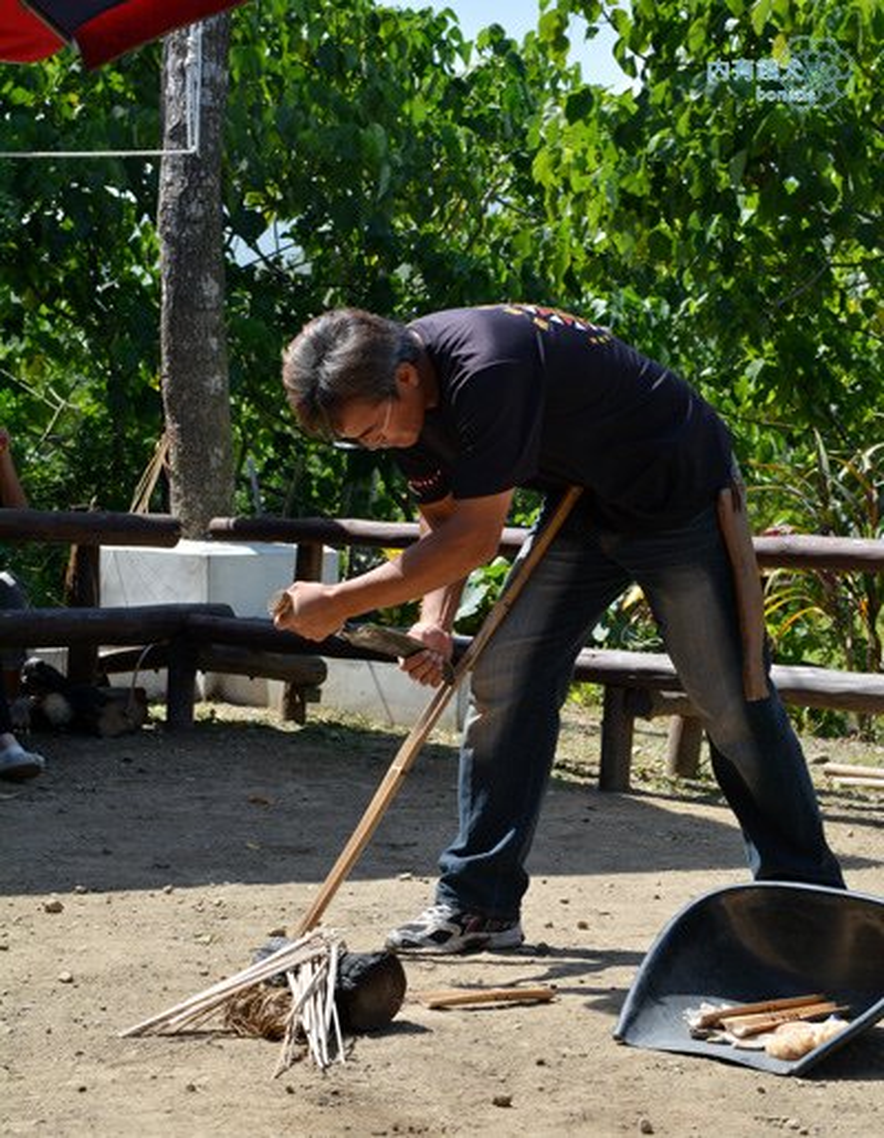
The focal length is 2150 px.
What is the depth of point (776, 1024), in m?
4.62
